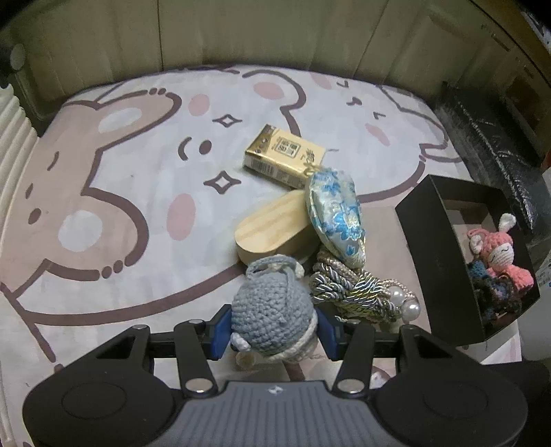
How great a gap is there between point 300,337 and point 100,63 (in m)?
0.494

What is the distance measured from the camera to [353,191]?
0.205 metres

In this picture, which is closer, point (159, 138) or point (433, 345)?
point (433, 345)

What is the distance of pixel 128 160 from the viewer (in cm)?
25.2

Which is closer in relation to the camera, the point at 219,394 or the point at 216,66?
the point at 219,394

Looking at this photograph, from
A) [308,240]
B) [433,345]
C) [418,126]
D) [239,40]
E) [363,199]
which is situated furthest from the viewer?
[418,126]

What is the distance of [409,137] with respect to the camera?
14.08 inches

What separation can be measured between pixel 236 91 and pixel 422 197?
0.939 feet

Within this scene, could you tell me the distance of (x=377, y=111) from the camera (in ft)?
1.195

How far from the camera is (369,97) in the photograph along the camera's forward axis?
0.374 meters

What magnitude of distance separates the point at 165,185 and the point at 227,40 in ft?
0.919

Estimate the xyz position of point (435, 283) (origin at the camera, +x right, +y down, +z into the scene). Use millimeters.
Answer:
(169, 35, 229)

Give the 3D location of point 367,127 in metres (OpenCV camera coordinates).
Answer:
(0.142, -0.187, 0.340)

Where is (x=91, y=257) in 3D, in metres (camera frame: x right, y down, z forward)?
(-0.180, 0.007, 0.207)

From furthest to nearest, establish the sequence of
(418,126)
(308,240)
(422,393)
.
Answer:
(418,126) > (308,240) > (422,393)

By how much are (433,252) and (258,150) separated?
0.691ft

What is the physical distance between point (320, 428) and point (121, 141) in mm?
343

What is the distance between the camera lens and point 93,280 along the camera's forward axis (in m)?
0.199

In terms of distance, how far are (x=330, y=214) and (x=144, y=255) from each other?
0.548 ft

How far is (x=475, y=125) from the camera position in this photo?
1.079 ft

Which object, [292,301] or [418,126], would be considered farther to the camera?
[418,126]

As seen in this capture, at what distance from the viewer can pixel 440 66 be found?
1.148 feet

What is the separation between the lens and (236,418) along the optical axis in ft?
0.161
